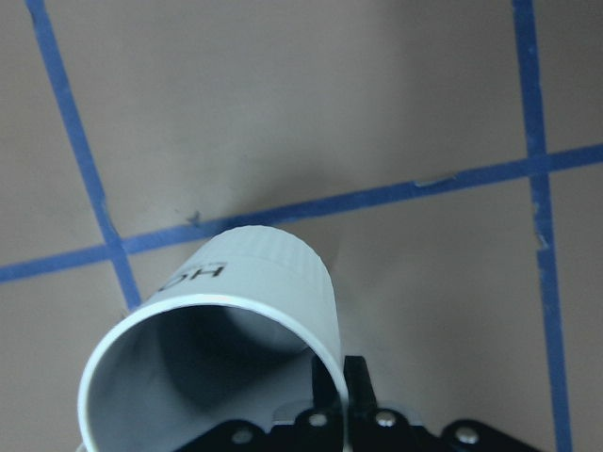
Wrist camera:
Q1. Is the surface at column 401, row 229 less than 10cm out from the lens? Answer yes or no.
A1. no

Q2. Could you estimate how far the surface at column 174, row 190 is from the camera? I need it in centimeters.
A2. 24.5cm

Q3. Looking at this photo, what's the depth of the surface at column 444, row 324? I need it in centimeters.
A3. 25.5cm

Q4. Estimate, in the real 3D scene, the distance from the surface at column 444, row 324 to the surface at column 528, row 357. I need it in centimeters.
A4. 5.4cm

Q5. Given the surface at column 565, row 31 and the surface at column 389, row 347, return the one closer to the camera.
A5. the surface at column 565, row 31

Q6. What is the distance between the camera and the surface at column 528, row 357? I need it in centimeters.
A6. 25.7cm

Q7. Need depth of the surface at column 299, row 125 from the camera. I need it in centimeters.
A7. 23.3cm

